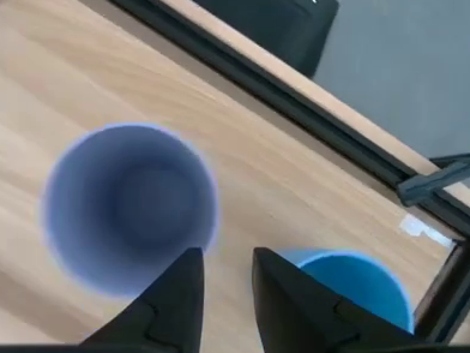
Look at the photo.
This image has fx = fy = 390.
Rejecting the object shown lower in the frame, which of the blue cup near [361, 288] or the lavender cup near [130, 205] would be chosen?
The lavender cup
Which of the gripper's sides, left or right, faces the lavender cup near [130, 205] from the wrist camera's view?
Left
To keep the blue cup near [361, 288] in the shot while discarding one half, left or right, which half goes?
Left
If the image were rotated by four quarter turns, would the lavender cup near [130, 205] sit on the right or left?
Left
